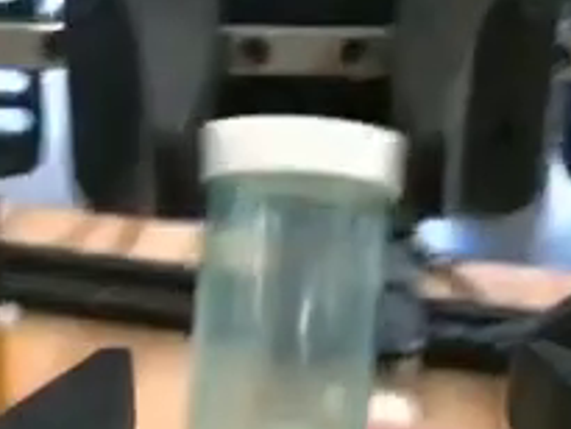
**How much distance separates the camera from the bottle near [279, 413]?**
10.6 centimetres

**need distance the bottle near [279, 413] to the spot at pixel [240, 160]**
3.0 centimetres

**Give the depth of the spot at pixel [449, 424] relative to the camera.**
58.2 centimetres

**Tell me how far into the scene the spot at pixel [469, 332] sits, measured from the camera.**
65.2 centimetres

